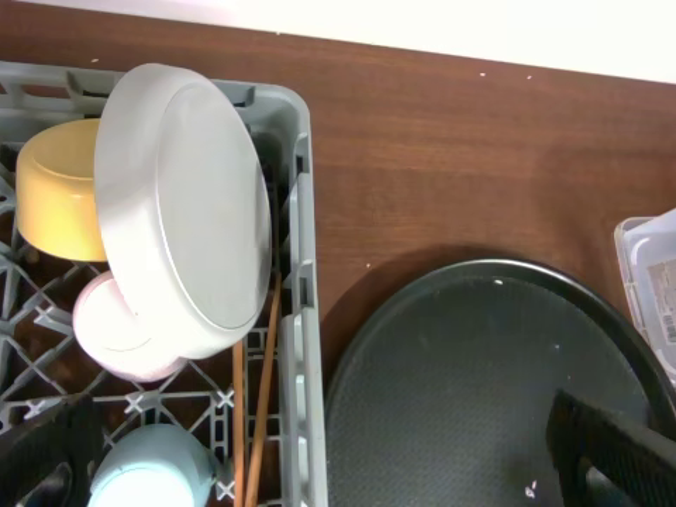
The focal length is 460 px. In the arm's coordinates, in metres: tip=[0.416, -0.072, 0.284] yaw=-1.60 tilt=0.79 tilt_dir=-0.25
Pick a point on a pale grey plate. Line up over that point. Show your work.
Pale grey plate: at (188, 233)
Spot straight below the gripper: (247, 402)
Error right in the image ≈ -0.044 m
Error up in the image ≈ 0.085 m
Image right, in the arm's axes = (cos(yaw), sin(yaw)) = (cos(-1.60), sin(-1.60)) = (-0.029, -1.000)
Image up, in the arm's axes = (-sin(yaw), cos(yaw)) = (1.000, -0.029)
Move = error right × image right + error up × image up = -0.044 × (-0.029, -1.000) + 0.085 × (1.000, -0.029) = (0.086, 0.042) m
Target = tip + move = (0.416, -0.072) + (0.086, 0.042) = (0.502, -0.030) m
Length of the move = √(0.086² + 0.042²) = 0.096 m
Lined up before moving (within 0.02 m)? 0.096 ≥ 0.02, so no
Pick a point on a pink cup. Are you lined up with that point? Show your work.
Pink cup: at (119, 338)
Spot straight below the gripper: (247, 402)
Error right in the image ≈ -0.080 m
Error up in the image ≈ 0.034 m
Image right, in the arm's axes = (cos(yaw), sin(yaw)) = (cos(-1.60), sin(-1.60)) = (-0.029, -1.000)
Image up, in the arm's axes = (-sin(yaw), cos(yaw)) = (1.000, -0.029)
Move = error right × image right + error up × image up = -0.080 × (-0.029, -1.000) + 0.034 × (1.000, -0.029) = (0.036, 0.079) m
Target = tip + move = (0.416, -0.072) + (0.036, 0.079) = (0.452, 0.007) m
Length of the move = √(0.036² + 0.079²) = 0.087 m
Lined up (within 0.02 m)? 0.087 ≥ 0.02, so no
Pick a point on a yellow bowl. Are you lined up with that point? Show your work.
Yellow bowl: at (57, 190)
Spot straight below the gripper: (247, 402)
Error right in the image ≈ -0.127 m
Error up in the image ≈ 0.119 m
Image right, in the arm's axes = (cos(yaw), sin(yaw)) = (cos(-1.60), sin(-1.60)) = (-0.029, -1.000)
Image up, in the arm's axes = (-sin(yaw), cos(yaw)) = (1.000, -0.029)
Move = error right × image right + error up × image up = -0.127 × (-0.029, -1.000) + 0.119 × (1.000, -0.029) = (0.123, 0.124) m
Target = tip + move = (0.416, -0.072) + (0.123, 0.124) = (0.539, 0.052) m
Length of the move = √(0.123² + 0.124²) = 0.175 m
Lined up (within 0.02 m)? 0.175 ≥ 0.02, so no
